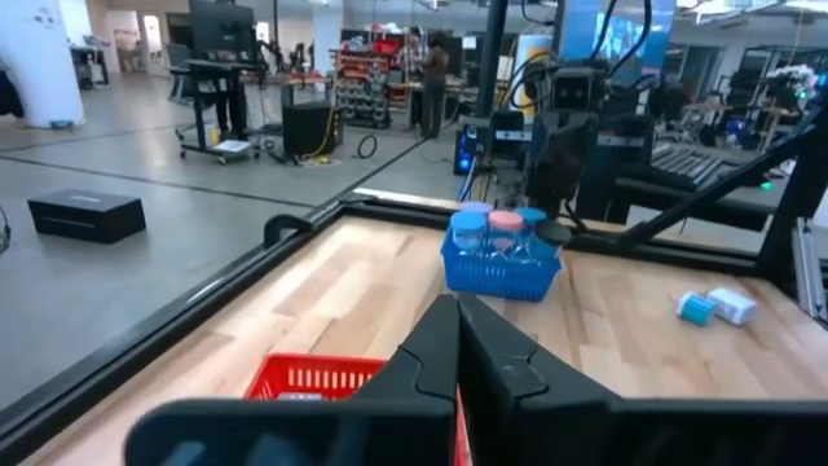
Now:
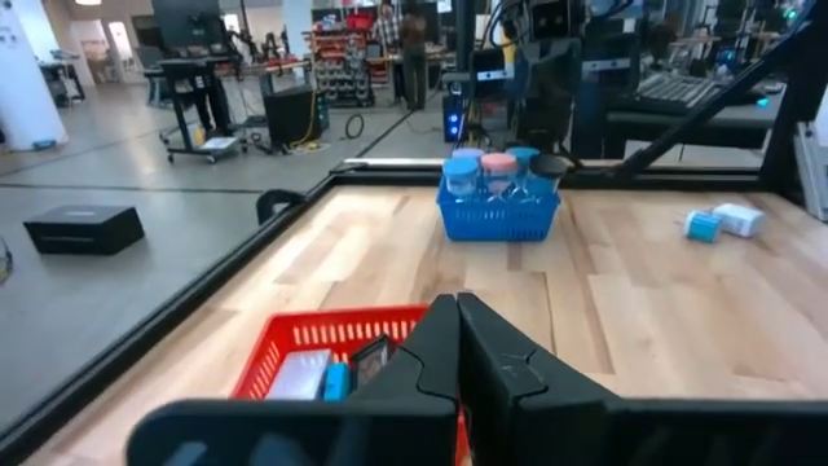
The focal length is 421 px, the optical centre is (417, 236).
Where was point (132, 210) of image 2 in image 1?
[137, 202]
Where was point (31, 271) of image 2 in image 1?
[28, 249]
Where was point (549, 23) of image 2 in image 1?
[569, 95]
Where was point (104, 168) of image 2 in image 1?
[115, 155]
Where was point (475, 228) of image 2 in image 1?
[475, 281]
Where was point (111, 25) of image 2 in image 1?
[146, 18]
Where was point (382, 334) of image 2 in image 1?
hidden
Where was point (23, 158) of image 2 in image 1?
[39, 135]
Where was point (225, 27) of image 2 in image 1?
[256, 37]
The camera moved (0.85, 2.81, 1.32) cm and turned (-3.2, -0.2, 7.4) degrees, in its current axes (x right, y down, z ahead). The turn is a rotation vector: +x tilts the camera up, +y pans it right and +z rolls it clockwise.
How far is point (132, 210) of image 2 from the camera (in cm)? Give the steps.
In image 1: (137, 202)
Lens distortion: small
Without the rotation = (137, 202) rotated by (3.2, 0.2, -7.4) degrees = (135, 215)
Shift in y = 215 − 210 = 5 px, too small to triangulate
Depth ≈ 257.2 cm
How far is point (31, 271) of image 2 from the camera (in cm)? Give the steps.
In image 1: (28, 249)
Lens distortion: small
Without the rotation = (28, 249) rotated by (3.2, 0.2, -7.4) degrees = (35, 275)
Shift in x = 35 − 31 = 4 px, too small to triangulate
Depth ≈ 228.5 cm
